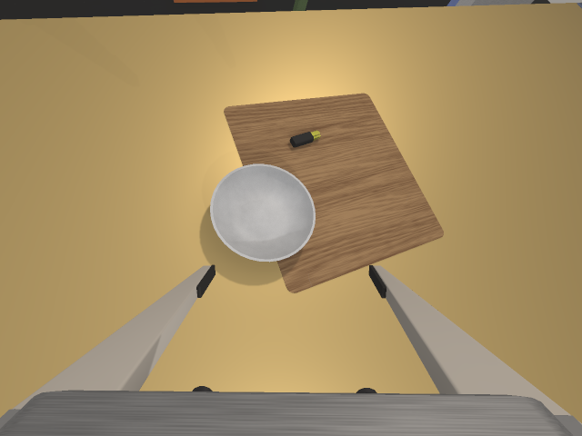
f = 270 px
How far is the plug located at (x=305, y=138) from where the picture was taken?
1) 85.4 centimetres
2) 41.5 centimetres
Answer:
2
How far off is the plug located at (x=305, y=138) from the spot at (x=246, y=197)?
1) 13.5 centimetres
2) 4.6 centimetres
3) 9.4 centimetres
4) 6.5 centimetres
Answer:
1
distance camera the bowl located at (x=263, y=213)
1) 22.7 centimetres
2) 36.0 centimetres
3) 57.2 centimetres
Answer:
2
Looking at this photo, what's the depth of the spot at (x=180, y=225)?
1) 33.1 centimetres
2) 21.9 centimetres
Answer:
1
